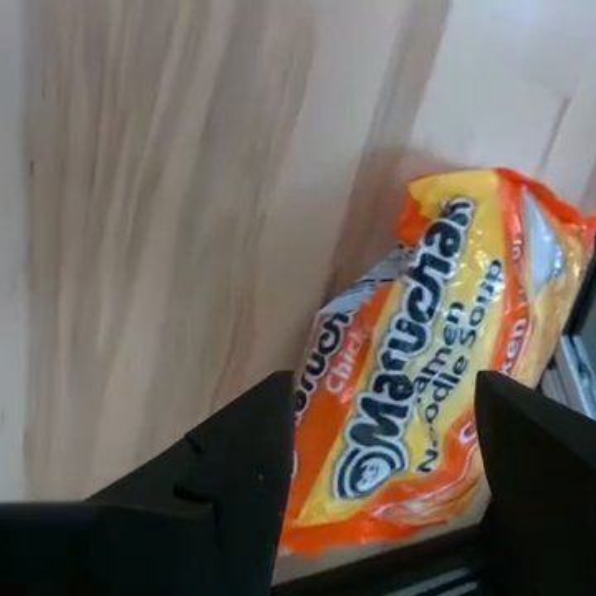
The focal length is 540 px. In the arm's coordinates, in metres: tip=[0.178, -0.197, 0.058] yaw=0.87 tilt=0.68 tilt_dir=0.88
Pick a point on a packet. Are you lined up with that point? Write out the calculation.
Packet: pixel (431, 373)
Where the gripper would land if lowered vertically: (236, 314)
Gap right in the picture ~ 0.036 m
Gap up in the picture ~ -0.014 m
Picture right, in the arm's axes = (cos(yaw), sin(yaw)) = (cos(0.87), sin(0.87)) = (0.645, 0.764)
Picture up, in the arm's axes = (-sin(yaw), cos(yaw)) = (-0.764, 0.645)
Move = gap right * picture right + gap up * picture up = 0.036 * (0.645, 0.764) + (-0.014) * (-0.764, 0.645) = (0.034, 0.018) m
Target = tip + move = (0.178, -0.197) + (0.034, 0.018) = (0.212, -0.179) m
Distance to move = sqrt(0.034**2 + 0.018**2) = 0.038 m
Lined up (within 0.02 m)? 0.038 >= 0.02, so no
